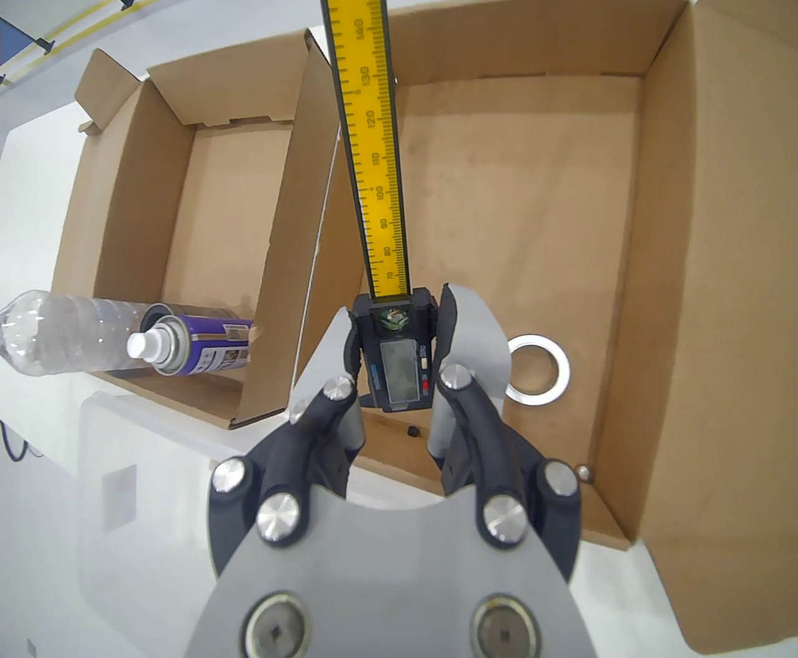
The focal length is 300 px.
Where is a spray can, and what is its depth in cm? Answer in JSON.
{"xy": [181, 343], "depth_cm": 20.1}
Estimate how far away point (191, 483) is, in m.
0.31
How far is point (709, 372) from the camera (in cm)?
14.2
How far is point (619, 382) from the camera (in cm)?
18.8
